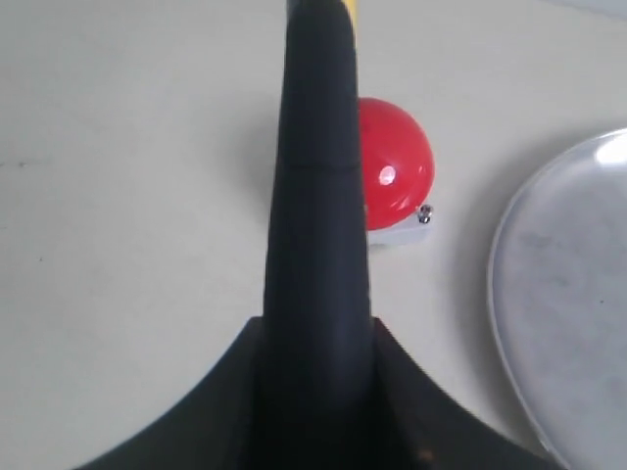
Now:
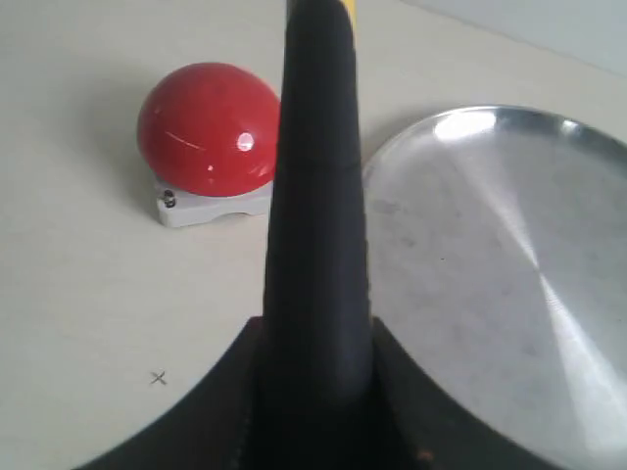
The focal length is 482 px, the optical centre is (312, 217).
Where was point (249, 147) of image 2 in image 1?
[390, 180]
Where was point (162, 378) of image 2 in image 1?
hidden
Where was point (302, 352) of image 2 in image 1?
on the gripper
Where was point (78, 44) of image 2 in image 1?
[237, 75]
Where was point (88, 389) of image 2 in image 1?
hidden
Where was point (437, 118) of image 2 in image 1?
[600, 140]
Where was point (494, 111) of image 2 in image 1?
out of view
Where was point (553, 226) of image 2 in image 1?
out of view
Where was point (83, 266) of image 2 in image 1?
[237, 283]
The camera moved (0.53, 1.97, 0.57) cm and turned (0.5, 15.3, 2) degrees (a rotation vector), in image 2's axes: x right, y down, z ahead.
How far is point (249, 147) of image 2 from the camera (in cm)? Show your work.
Same point in image 1: (390, 180)
Lens distortion: small
Without the rotation = (390, 180) rotated by (-0.5, -15.3, -2) degrees = (259, 184)
Disparity in y = 184 − 147 = 37 px
Pixels from centre = 184 − 217 = -33 px
Depth = (focal length × move down − pixels from centre × move ahead) / disparity = (482 × 1.97 − (-33) × 0.57) / 37 = (949.54 − (-18.81)) / 37 = 968.35 / 37 = 26.2 cm
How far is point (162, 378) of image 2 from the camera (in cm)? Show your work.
Same point in image 1: hidden, so can't triangulate
Depth ≈ 25.7 cm
